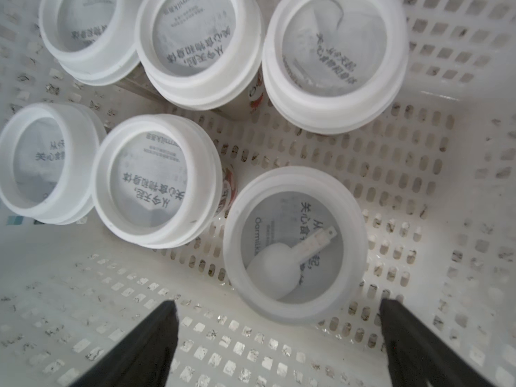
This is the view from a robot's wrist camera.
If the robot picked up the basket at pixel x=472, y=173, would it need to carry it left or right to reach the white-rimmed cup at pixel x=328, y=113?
Left.

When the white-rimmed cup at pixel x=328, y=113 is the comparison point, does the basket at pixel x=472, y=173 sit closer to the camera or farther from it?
Farther.

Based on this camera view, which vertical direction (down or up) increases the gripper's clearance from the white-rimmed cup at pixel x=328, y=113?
Down.

